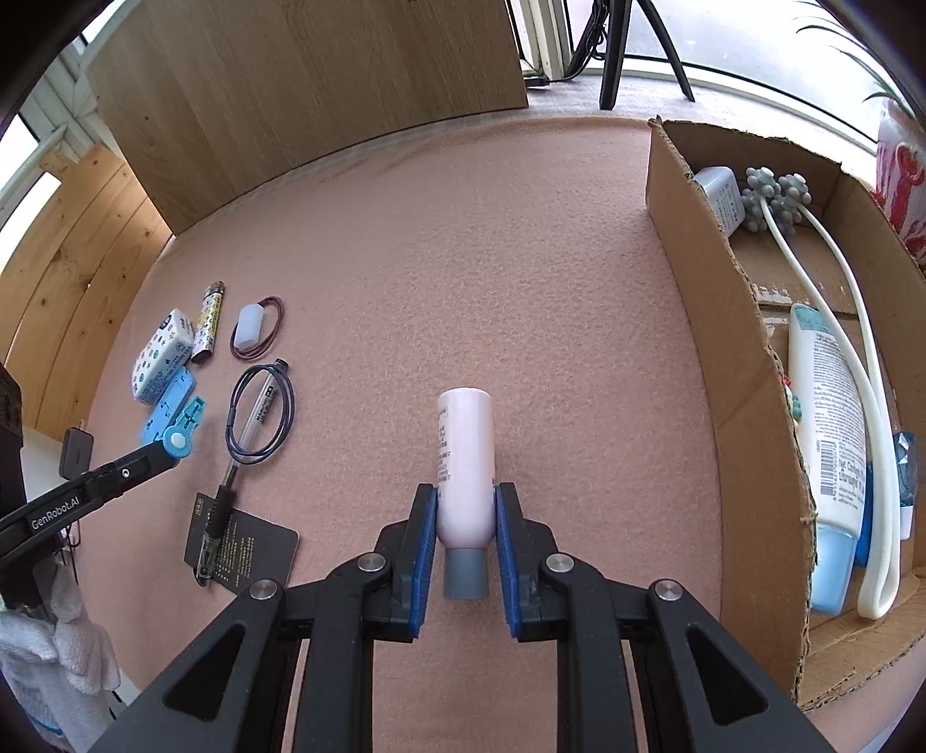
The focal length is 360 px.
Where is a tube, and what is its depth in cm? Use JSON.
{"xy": [464, 411], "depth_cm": 12.0}
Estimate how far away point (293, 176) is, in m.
0.322
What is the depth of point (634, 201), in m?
0.186
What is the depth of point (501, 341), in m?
0.169
